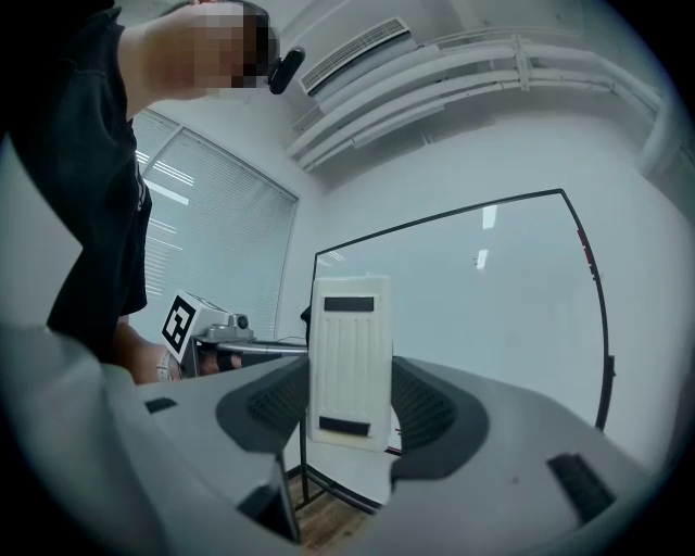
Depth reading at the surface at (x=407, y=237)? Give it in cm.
63.3
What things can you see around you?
A whiteboard, a person, window blinds, ceiling pipes, an air vent, a black-and-white marker and a white ridged block
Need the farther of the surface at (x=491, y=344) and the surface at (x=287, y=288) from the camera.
surface at (x=287, y=288)
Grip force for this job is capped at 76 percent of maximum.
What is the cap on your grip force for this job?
My grip force is capped at 76 percent of maximum.
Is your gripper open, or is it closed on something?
Closed on an object
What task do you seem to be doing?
Holding up a white ridged block, near a whiteboard
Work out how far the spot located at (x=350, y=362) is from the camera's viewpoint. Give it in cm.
8.7
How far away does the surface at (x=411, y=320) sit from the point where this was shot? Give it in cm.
54.2
